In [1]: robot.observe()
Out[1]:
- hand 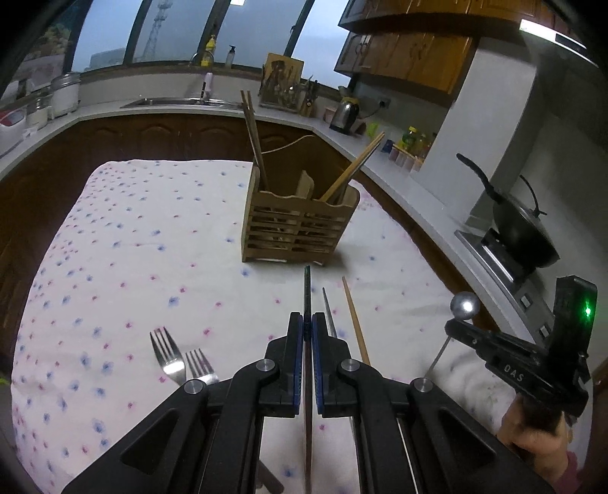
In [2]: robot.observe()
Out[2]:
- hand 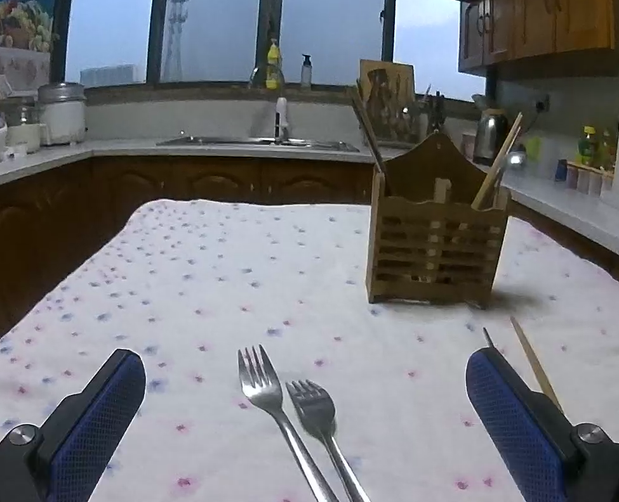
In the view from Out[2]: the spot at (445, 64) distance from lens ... 2071 millimetres
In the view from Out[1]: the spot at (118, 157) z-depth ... 1001 millimetres
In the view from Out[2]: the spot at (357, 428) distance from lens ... 222 millimetres
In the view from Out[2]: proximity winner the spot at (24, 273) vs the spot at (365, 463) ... the spot at (365, 463)
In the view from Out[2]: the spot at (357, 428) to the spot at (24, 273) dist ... 1317 millimetres
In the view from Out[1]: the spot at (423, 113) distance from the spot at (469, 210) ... 858 millimetres
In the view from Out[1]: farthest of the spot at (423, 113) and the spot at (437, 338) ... the spot at (423, 113)
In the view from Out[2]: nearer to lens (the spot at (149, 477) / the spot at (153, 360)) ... the spot at (149, 477)
